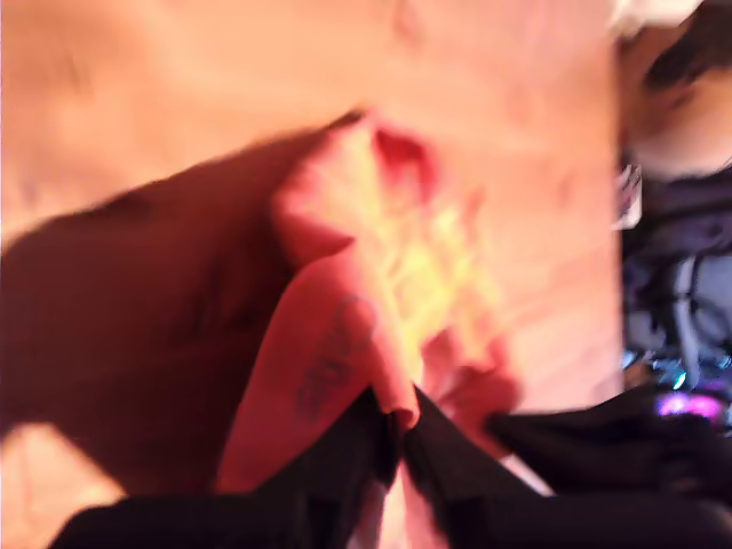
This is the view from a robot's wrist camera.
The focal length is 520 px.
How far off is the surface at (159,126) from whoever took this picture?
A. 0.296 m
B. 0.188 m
B. 0.188 m
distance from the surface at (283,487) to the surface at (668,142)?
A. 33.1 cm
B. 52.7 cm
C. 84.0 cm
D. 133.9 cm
C. 84.0 cm
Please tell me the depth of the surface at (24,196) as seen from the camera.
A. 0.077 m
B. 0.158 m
B. 0.158 m
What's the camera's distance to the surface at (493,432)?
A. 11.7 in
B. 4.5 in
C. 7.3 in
A. 11.7 in
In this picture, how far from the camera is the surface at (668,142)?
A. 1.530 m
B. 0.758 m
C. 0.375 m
B. 0.758 m
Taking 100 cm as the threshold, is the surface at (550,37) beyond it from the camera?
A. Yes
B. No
B. No
